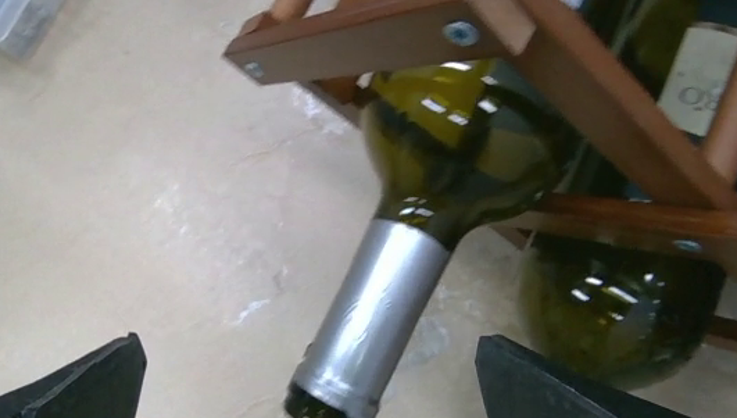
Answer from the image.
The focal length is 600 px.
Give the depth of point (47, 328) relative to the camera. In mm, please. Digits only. 358
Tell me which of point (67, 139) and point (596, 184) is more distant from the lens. point (67, 139)
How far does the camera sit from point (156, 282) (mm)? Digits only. 360
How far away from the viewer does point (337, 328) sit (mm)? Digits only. 187
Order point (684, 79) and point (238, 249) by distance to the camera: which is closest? point (684, 79)
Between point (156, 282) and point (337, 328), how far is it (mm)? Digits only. 211
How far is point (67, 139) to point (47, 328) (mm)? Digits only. 126
